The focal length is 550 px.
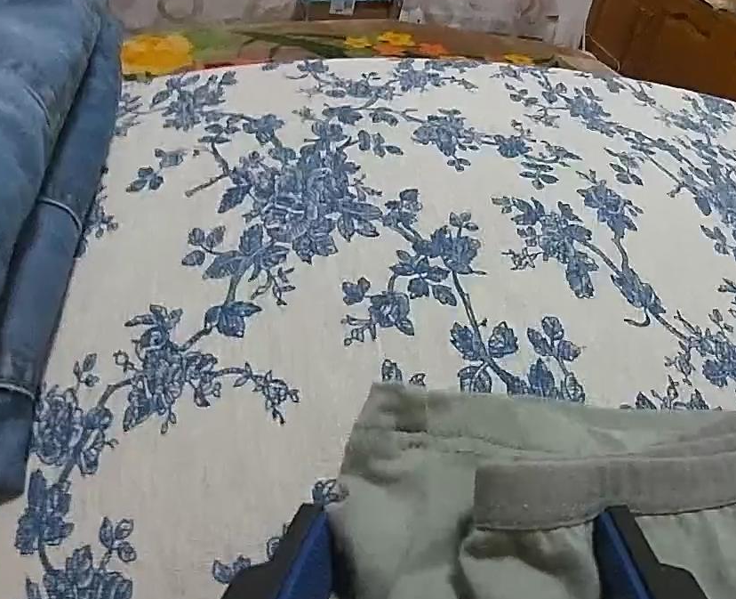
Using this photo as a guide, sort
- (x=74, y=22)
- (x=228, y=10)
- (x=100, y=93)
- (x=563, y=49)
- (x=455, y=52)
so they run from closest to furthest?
1. (x=74, y=22)
2. (x=100, y=93)
3. (x=455, y=52)
4. (x=563, y=49)
5. (x=228, y=10)

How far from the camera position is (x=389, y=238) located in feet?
0.653

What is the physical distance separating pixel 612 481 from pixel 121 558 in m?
0.118

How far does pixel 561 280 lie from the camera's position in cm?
18.9

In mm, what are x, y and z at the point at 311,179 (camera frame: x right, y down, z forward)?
(-24, -50, 223)

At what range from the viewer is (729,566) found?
100mm

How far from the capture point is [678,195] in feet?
0.805

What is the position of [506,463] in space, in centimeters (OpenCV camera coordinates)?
(2.8, 3.4, 10.6)

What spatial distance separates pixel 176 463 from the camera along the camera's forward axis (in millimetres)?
132

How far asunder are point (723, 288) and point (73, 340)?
248mm

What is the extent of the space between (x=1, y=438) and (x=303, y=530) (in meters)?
0.092

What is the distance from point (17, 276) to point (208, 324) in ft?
0.213

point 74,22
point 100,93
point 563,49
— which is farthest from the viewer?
point 563,49

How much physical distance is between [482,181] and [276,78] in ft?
0.470

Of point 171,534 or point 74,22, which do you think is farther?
point 74,22

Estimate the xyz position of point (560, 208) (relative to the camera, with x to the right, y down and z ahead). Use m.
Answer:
(0.081, -0.040, 0.222)

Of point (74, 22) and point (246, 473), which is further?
point (74, 22)

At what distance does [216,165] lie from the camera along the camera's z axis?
0.228 m

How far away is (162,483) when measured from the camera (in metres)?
0.128

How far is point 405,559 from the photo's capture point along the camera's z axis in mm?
103

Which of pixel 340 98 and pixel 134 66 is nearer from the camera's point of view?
pixel 340 98

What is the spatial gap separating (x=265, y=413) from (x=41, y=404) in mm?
72

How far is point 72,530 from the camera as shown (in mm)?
116
